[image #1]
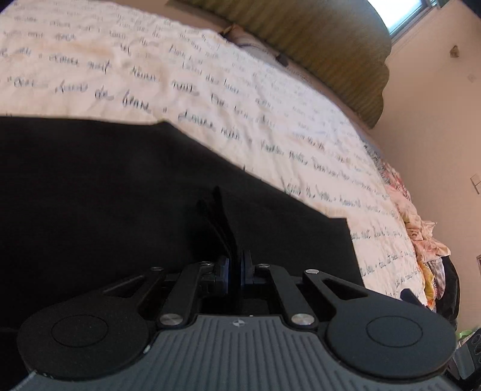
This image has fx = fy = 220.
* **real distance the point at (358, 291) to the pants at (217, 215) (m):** 0.109
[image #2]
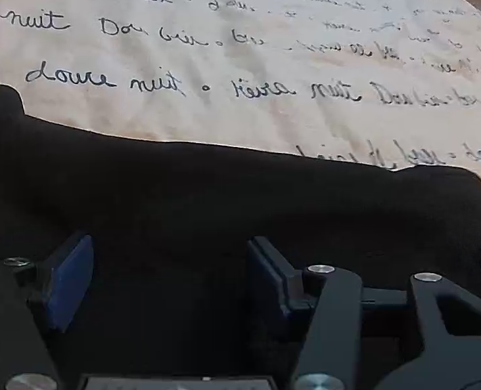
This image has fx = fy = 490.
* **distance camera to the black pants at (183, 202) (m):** 0.166
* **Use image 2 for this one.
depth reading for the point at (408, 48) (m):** 0.443
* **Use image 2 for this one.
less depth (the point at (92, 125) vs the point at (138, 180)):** point at (138, 180)
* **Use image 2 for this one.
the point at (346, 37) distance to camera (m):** 0.400
